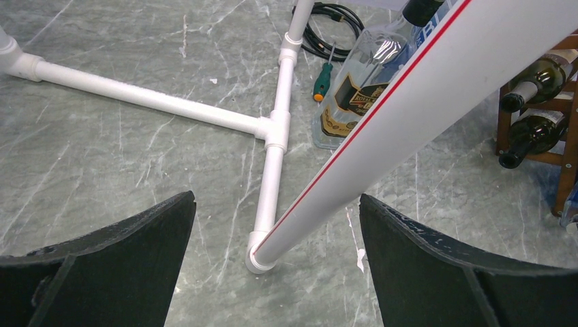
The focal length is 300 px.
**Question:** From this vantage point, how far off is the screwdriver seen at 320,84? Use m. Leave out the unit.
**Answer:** 0.521

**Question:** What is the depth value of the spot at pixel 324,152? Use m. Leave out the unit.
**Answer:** 0.483

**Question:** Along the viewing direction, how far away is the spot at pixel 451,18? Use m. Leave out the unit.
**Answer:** 0.074

